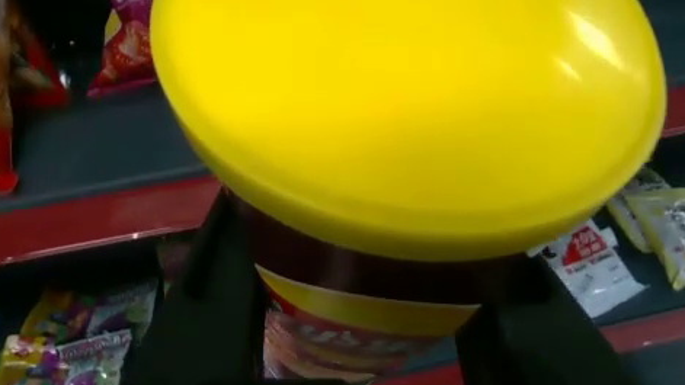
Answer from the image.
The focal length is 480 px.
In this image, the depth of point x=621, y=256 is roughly 0.79 m.
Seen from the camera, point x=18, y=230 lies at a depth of 0.36 m.
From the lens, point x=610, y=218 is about 0.85 m away.
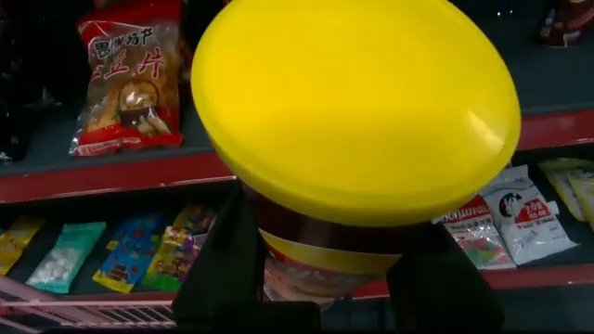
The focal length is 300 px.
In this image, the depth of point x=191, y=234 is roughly 0.82 m.
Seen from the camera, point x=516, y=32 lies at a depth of 0.52 m.
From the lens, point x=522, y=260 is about 0.64 m away.
